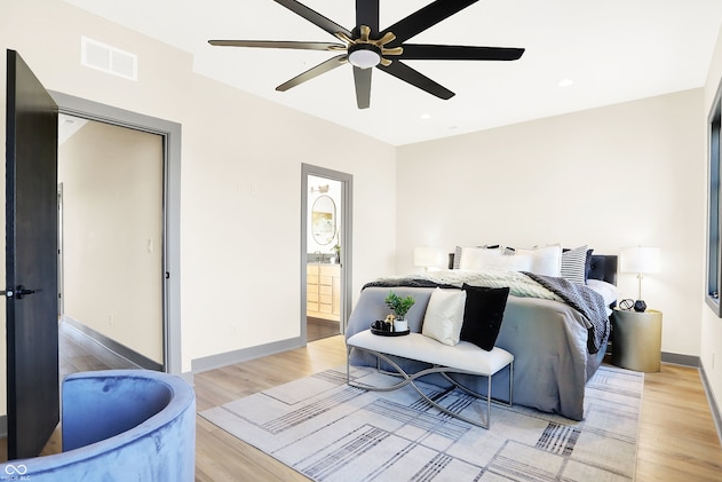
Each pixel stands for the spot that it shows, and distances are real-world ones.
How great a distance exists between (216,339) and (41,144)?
214cm

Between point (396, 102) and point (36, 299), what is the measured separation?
355 centimetres

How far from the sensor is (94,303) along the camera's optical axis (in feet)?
15.3

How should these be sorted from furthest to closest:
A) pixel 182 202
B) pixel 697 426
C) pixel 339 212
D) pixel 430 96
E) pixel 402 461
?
pixel 339 212
pixel 430 96
pixel 182 202
pixel 697 426
pixel 402 461

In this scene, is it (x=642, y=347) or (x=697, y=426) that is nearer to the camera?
(x=697, y=426)

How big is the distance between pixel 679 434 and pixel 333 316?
4087 mm

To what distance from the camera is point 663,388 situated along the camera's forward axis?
126 inches

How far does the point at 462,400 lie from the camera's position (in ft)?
9.47

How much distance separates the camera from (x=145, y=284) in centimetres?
365

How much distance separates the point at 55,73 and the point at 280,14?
1546mm

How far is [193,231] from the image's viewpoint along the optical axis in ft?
11.5

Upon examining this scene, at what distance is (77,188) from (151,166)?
2.44 metres

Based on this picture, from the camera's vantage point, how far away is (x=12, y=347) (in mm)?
1837

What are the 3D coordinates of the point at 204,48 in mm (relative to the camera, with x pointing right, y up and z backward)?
(-1275, 1562, -3136)

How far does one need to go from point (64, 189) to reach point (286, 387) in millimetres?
4783

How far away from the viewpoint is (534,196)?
4.80 m

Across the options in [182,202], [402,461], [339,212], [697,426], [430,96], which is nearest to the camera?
[402,461]

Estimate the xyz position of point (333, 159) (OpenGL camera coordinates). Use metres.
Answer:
(-0.36, 1.05, -4.99)

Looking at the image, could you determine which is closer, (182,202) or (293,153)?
(182,202)

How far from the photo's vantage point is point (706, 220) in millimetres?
3435

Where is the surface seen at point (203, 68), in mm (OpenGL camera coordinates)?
(-1417, 1549, -3460)

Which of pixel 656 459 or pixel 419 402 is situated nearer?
pixel 656 459

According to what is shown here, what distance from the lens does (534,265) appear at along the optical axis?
4.10m
